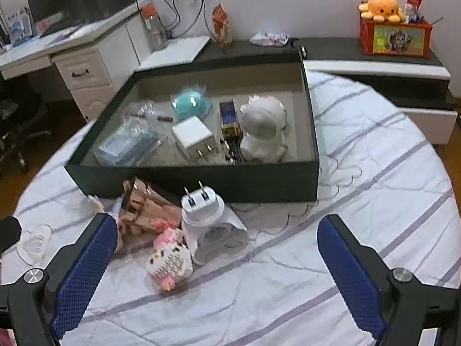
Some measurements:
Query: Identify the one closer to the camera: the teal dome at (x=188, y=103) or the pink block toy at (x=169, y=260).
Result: pink block toy
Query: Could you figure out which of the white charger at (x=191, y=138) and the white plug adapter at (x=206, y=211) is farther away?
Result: white charger
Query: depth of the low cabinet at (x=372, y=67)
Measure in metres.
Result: 1.000
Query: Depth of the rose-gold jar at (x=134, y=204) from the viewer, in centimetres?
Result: 24.5
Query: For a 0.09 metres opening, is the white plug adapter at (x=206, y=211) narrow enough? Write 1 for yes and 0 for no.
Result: 1
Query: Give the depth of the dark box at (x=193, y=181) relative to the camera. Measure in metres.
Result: 0.267
